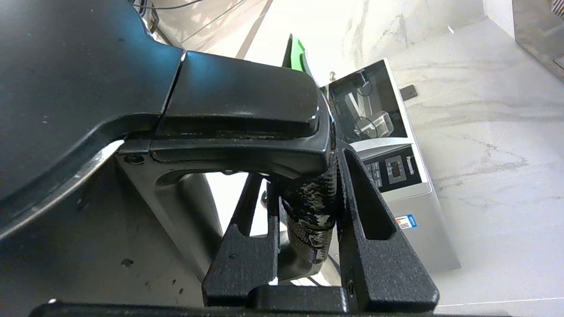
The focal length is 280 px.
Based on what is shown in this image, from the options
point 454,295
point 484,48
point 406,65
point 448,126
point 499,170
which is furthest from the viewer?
point 406,65

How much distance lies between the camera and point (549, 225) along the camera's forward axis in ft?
2.159

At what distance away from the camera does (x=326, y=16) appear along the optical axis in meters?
1.405

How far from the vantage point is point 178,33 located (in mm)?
1479

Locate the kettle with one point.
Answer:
(65, 101)

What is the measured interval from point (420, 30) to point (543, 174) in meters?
0.946

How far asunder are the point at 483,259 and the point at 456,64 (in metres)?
0.835

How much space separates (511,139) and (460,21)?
79.8 cm

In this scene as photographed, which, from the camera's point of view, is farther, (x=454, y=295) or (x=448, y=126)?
(x=448, y=126)

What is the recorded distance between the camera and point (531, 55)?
0.978 meters

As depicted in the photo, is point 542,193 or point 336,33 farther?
point 336,33

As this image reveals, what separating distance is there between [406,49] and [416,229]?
118.3 cm

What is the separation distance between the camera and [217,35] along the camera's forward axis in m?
1.400

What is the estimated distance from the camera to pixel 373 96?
709 mm

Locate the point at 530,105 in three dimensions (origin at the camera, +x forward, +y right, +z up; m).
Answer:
(0.874, 0.772, 0.178)

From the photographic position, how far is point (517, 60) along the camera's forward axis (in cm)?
101.2

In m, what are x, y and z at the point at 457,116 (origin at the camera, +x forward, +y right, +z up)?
(0.991, 0.616, 0.162)

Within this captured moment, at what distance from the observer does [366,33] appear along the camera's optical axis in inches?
56.51
